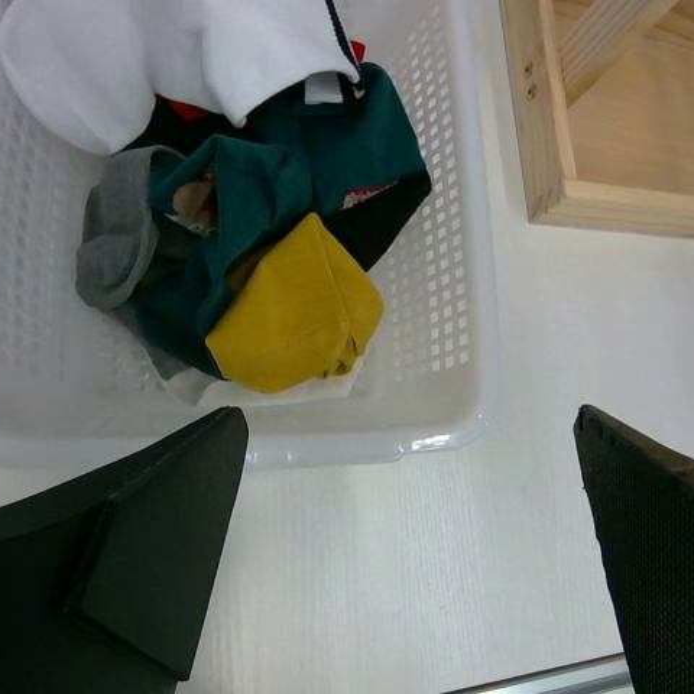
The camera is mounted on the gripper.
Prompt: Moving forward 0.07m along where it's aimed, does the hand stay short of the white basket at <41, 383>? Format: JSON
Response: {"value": true}

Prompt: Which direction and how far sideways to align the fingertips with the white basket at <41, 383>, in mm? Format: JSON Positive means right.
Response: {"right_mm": -189}

